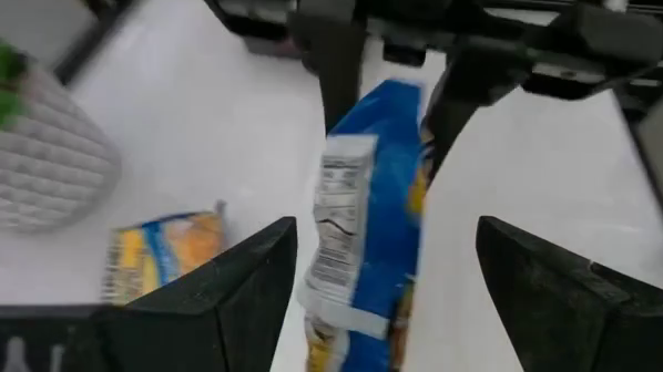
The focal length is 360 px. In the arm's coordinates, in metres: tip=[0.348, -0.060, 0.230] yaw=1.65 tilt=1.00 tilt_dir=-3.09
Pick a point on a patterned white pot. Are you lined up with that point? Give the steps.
Patterned white pot: pixel (60, 161)
Going straight down, the gripper lands at: (390, 238)
Error right in the picture ≈ -0.270 m
Error up in the picture ≈ 0.152 m
Picture right, in the arm's axes = (cos(yaw), sin(yaw)) = (cos(1.65), sin(1.65)) = (-0.079, 0.997)
Picture up, in the arm's axes = (-sin(yaw), cos(yaw)) = (-0.997, -0.079)
Move = error right × picture right + error up × picture up = -0.270 × (-0.079, 0.997) + 0.152 × (-0.997, -0.079) = (-0.130, -0.281) m
New position = tip + move = (0.348, -0.060) + (-0.130, -0.281) = (0.218, -0.341) m
Distance to move = √((-0.130)² + (-0.281)²) = 0.310 m
Lined up (within 0.02 m)? 0.310 ≥ 0.02, so no
